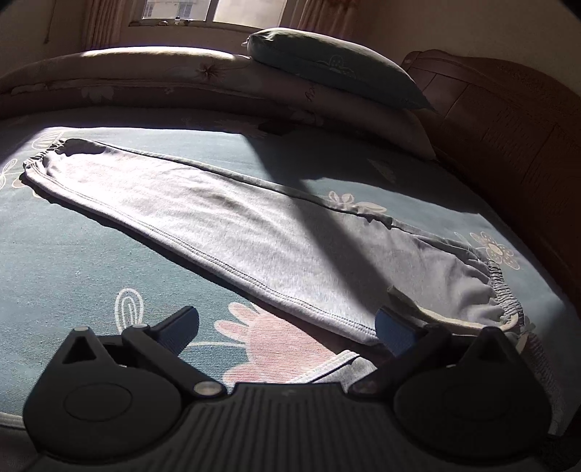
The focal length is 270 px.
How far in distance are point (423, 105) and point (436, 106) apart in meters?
0.368

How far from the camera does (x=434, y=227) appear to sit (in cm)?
48.8

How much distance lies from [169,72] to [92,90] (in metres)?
0.274

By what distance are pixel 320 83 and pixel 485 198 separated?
728 mm

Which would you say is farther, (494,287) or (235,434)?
(494,287)

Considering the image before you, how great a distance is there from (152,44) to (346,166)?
7.013 ft

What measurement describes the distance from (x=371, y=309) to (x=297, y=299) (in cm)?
8.1

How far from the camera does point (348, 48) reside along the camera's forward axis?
726 millimetres

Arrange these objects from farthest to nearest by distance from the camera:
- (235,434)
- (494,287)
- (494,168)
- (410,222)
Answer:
(494,168)
(410,222)
(494,287)
(235,434)

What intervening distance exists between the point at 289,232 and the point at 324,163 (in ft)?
1.013

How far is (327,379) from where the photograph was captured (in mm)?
193

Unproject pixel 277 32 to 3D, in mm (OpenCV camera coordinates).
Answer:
(-30, -661, 651)

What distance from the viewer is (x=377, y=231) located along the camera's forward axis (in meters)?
0.392

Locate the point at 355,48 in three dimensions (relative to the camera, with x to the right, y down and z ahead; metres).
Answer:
(0.236, -0.684, 0.743)

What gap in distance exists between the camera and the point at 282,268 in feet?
0.956

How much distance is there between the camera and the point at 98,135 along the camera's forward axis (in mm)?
443

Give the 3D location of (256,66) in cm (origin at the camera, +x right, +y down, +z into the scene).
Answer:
(-9.8, -55.1, 70.6)

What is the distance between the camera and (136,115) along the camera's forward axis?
0.591 metres

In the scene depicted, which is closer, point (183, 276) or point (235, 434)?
point (235, 434)

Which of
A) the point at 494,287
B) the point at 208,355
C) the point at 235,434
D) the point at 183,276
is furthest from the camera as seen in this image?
the point at 494,287

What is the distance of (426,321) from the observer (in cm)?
26.9

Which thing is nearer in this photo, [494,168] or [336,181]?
[336,181]

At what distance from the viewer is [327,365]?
20.5 centimetres
